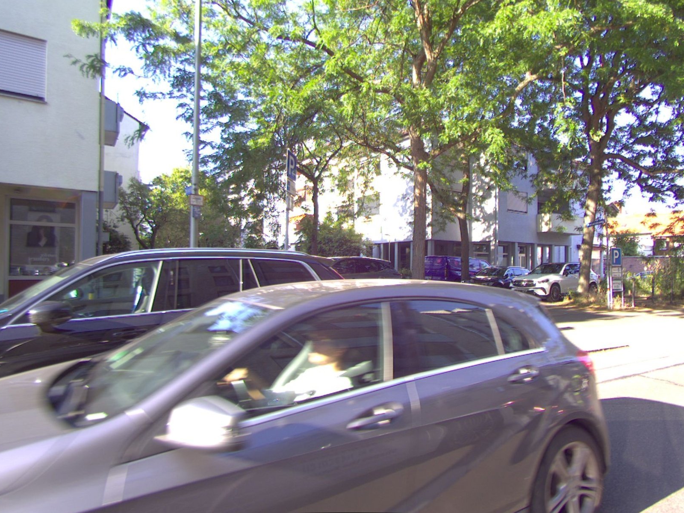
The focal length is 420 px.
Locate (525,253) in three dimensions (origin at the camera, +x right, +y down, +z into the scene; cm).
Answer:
(1385, -23, 3141)

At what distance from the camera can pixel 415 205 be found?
11.6 m

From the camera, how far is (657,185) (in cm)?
1792

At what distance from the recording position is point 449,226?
27.0 metres

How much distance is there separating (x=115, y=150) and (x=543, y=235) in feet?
94.4

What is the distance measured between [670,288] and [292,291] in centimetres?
2173

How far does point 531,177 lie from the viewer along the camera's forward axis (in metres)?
25.0

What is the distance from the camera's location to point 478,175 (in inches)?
1070

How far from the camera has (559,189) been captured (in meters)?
22.9

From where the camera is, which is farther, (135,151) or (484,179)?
(135,151)

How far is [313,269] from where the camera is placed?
4.57 m

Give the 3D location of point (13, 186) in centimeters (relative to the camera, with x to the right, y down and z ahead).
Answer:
(-834, -172, 1096)

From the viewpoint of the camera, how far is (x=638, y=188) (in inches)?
792

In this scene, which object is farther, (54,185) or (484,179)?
(484,179)

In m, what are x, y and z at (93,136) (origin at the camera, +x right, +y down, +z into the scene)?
(-6.02, -2.79, 10.43)

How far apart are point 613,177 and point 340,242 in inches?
653

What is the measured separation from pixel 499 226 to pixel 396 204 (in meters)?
6.84

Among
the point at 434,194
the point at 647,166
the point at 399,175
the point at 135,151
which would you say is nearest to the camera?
the point at 647,166

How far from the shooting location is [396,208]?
93.9 ft

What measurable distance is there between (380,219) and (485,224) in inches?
289

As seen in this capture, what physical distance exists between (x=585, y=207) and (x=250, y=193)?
44.1 feet

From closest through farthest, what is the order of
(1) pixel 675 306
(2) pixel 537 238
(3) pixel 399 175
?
(1) pixel 675 306, (3) pixel 399 175, (2) pixel 537 238

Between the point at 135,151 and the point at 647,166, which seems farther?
the point at 135,151
